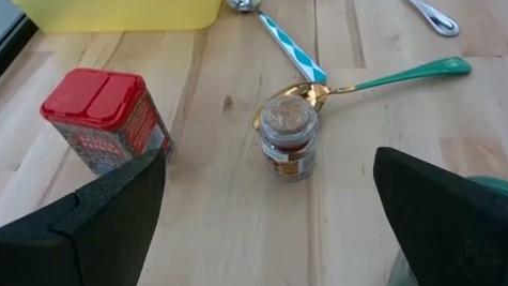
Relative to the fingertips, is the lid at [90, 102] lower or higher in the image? higher
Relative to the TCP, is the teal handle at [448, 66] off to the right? yes
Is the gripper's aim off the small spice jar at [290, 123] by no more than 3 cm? no
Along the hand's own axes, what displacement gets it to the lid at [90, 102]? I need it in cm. left by 10.9, then down by 2.3, then forward by 11.7
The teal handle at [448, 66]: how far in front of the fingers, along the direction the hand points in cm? 19.6
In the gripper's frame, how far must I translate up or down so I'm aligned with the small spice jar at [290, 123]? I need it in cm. down by 3.5
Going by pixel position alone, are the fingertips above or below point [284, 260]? above
